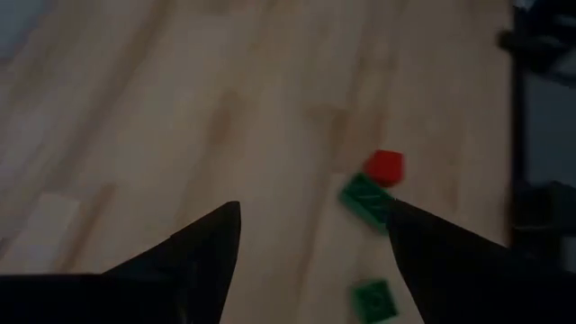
* **depth to the point at x=504, y=209:** 0.315 m
* **distance camera to the point at x=509, y=216:** 0.313 m
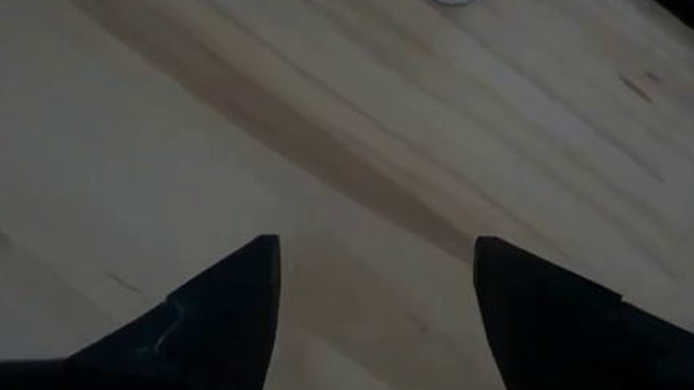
* **depth to the point at x=226, y=196:** 0.263 m
* **distance camera to the point at x=592, y=298:** 0.077 m
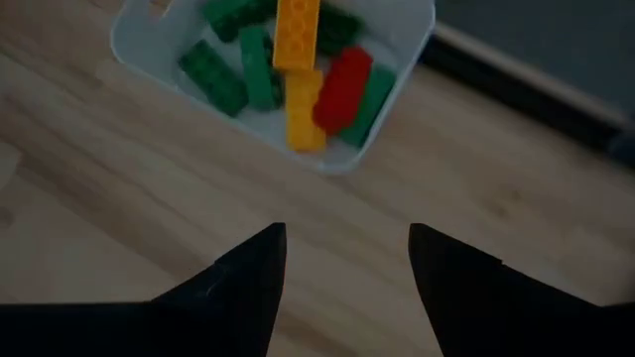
* **depth to the point at x=252, y=157:** 0.292 m
* **distance camera to the point at x=539, y=274:** 0.270 m
